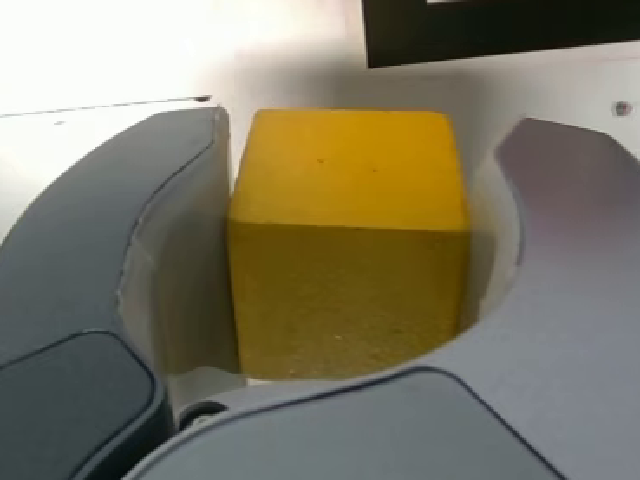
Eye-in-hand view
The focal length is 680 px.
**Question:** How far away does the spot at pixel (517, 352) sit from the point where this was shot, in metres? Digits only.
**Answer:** 0.067

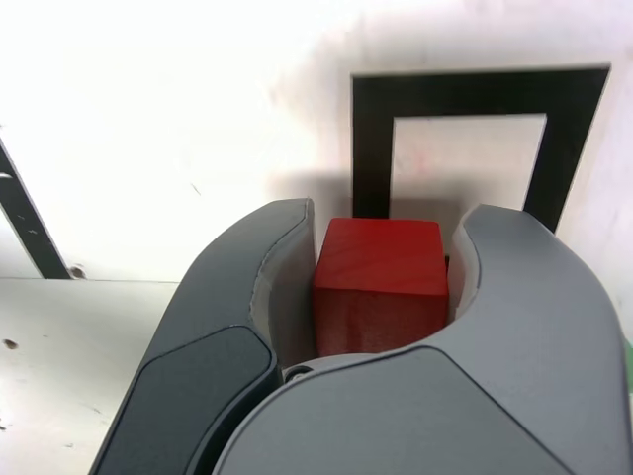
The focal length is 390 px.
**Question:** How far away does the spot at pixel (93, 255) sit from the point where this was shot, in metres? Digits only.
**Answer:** 0.220

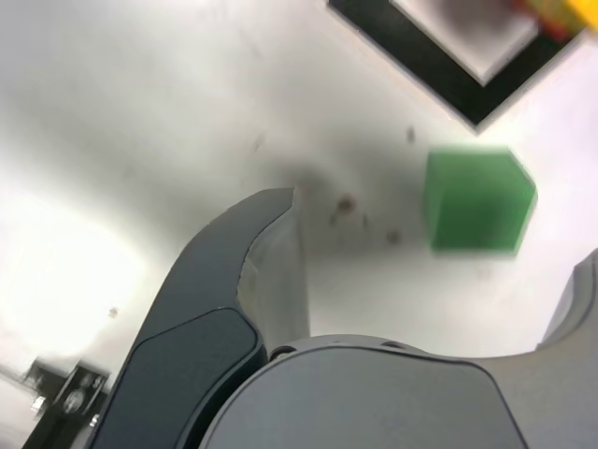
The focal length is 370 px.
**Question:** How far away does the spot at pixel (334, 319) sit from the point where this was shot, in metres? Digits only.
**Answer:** 0.292

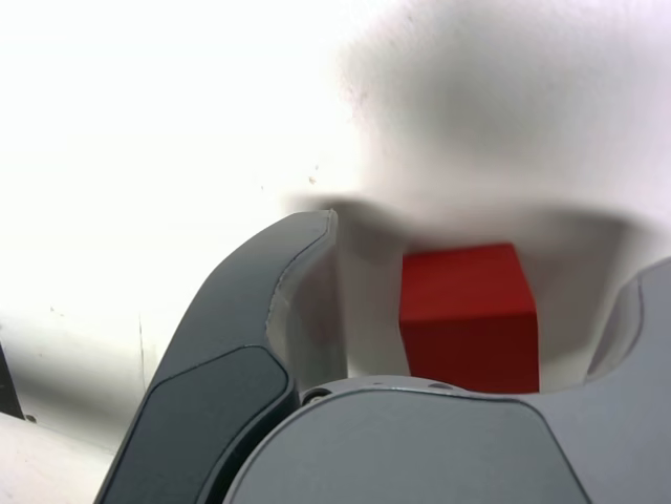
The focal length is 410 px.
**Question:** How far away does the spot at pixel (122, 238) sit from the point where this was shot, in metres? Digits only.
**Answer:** 0.181

